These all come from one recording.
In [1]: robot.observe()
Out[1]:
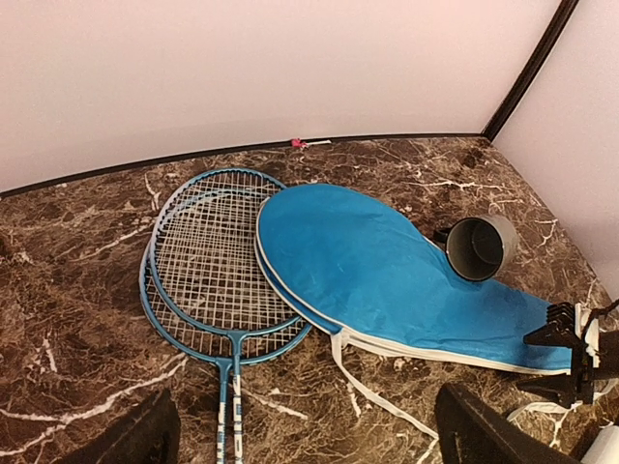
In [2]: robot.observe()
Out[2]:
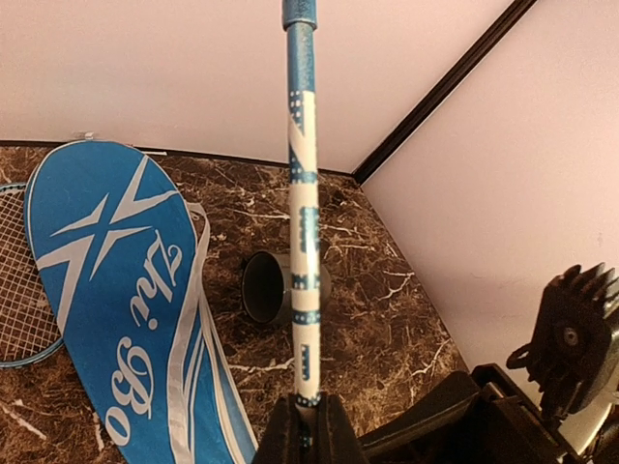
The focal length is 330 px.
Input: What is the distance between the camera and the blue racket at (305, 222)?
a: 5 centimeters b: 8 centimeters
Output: b
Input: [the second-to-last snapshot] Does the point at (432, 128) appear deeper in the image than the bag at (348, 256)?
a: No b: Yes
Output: b
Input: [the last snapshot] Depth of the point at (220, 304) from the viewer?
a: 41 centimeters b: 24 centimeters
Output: a
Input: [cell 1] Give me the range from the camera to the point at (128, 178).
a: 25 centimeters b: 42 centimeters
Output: b
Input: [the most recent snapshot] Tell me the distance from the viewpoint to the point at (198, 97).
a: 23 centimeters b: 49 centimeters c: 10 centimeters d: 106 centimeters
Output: b
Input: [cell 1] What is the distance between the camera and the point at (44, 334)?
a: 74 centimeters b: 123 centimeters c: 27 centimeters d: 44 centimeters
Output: c
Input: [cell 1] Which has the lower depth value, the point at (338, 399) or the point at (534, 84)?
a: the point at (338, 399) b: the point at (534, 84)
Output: a
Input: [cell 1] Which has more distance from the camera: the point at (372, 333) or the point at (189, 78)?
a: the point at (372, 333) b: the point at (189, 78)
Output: b
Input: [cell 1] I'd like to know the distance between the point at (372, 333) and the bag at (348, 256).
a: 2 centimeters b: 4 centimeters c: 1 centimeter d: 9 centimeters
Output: d
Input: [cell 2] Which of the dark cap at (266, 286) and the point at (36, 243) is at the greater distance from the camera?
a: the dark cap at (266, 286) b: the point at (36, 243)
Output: a
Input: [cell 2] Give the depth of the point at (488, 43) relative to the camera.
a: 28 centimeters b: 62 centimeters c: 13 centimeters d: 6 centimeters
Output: b
